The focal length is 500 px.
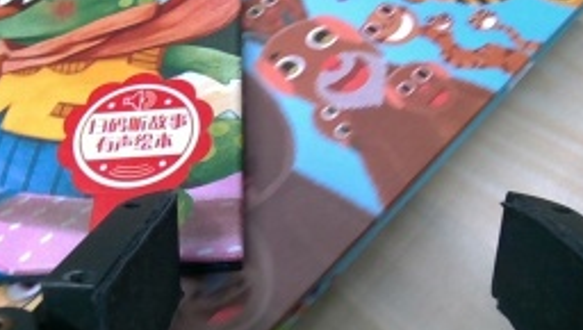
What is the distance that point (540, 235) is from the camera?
80 mm

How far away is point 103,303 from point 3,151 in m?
0.064

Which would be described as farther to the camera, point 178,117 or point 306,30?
point 306,30

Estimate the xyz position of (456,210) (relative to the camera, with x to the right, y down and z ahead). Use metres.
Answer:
(0.050, 0.014, 0.149)

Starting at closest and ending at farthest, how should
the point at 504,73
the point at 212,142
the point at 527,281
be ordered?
1. the point at 527,281
2. the point at 212,142
3. the point at 504,73

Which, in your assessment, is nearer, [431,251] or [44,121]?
[44,121]

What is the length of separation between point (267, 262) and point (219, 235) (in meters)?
0.012

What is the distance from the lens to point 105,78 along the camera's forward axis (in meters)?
0.123

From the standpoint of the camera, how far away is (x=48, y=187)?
10.0 centimetres

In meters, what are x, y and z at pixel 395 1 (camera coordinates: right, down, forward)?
(0.032, -0.050, 0.153)

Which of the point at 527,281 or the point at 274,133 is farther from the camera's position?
the point at 274,133

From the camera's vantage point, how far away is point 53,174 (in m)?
0.102

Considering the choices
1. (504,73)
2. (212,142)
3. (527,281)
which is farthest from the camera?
(504,73)

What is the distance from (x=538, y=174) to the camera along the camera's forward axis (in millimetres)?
154

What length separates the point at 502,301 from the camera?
0.305 feet

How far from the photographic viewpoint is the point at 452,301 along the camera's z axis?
0.440 feet

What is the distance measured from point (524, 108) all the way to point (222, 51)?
10.4 centimetres

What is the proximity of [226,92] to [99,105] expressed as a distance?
30mm

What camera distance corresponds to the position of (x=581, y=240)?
7.4cm

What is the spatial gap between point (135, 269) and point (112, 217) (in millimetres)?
13

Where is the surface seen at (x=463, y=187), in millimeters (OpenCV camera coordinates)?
(53, 7, 153)

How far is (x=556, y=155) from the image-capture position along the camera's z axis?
157 millimetres

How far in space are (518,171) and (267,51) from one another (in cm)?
8.6
